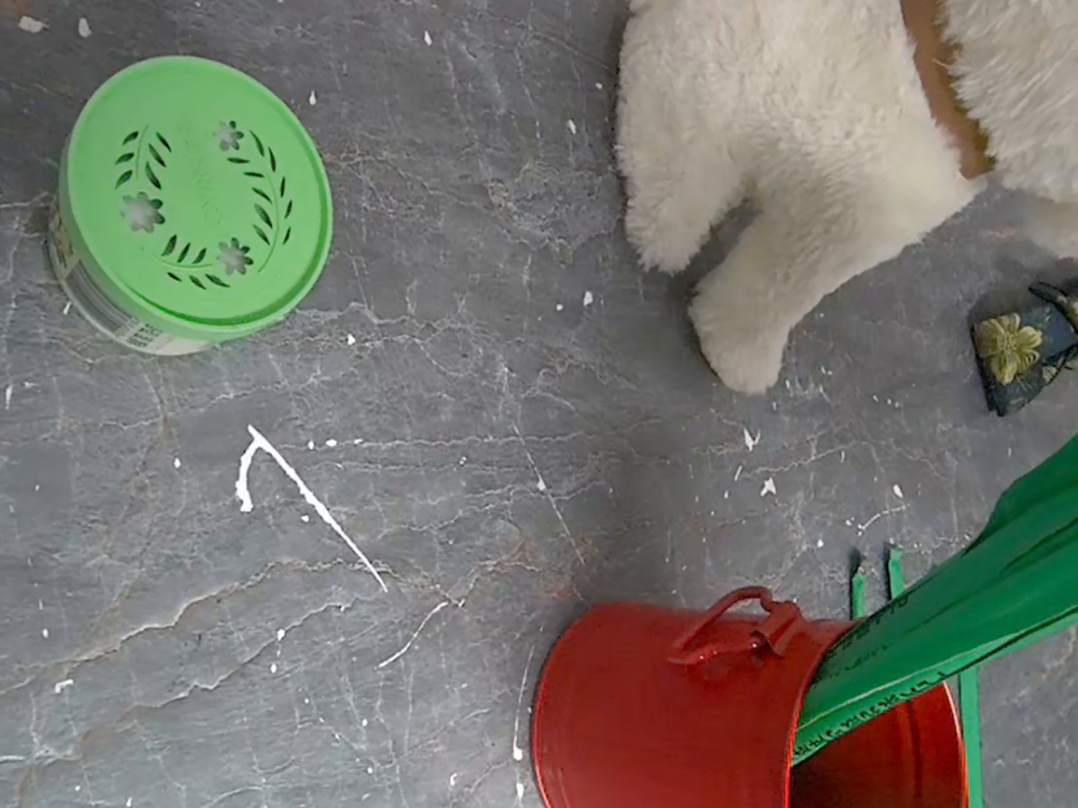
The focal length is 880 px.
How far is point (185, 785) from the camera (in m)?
0.25
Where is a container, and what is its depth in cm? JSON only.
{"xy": [665, 754], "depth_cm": 26.9}
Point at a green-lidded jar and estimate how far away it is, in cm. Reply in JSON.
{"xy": [197, 207], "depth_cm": 22.2}
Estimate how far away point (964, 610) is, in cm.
21.3
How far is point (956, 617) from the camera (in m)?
0.21
